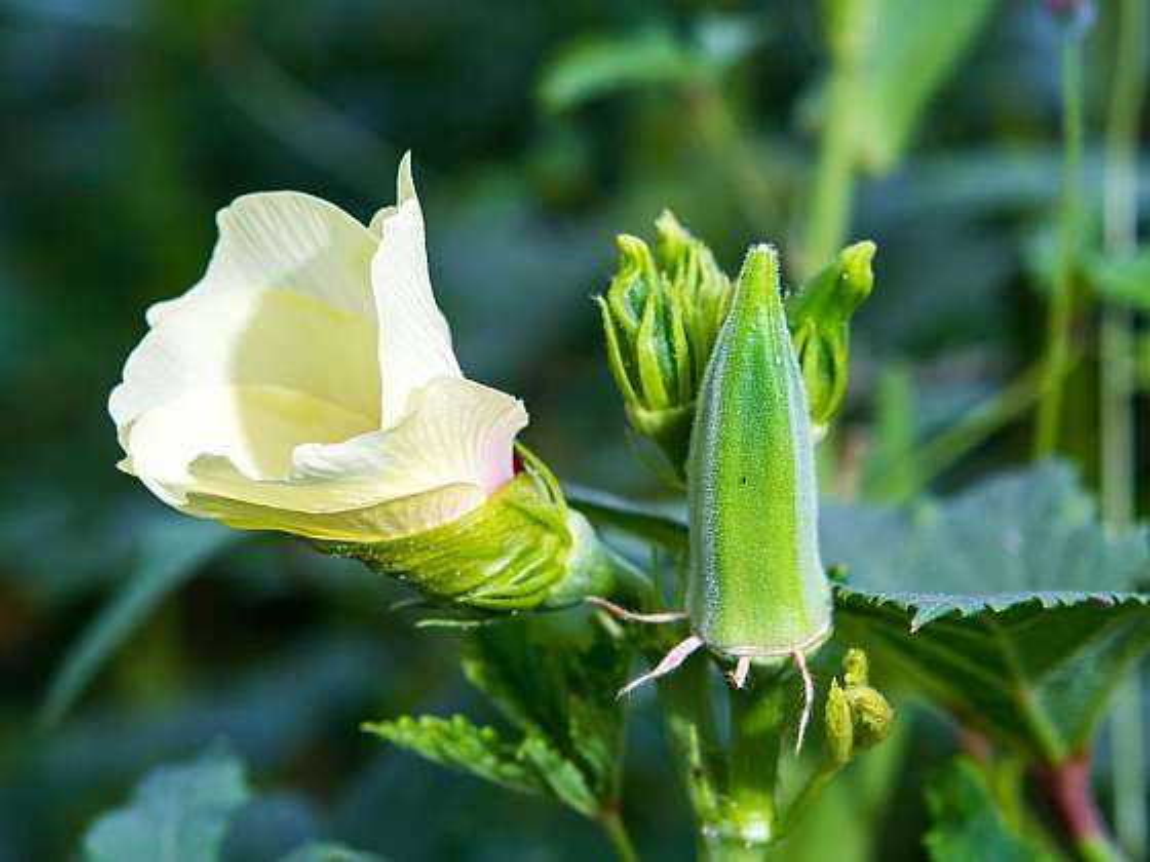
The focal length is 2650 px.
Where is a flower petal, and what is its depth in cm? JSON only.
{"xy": [352, 468], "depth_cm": 44.5}
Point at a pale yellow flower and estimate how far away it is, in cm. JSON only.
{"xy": [315, 380], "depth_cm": 49.8}
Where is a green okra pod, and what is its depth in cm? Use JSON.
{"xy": [754, 487], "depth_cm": 45.9}
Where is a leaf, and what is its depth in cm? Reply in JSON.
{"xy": [541, 707], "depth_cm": 52.7}
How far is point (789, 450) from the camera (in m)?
0.460
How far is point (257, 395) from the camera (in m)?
0.499
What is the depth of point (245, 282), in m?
0.500
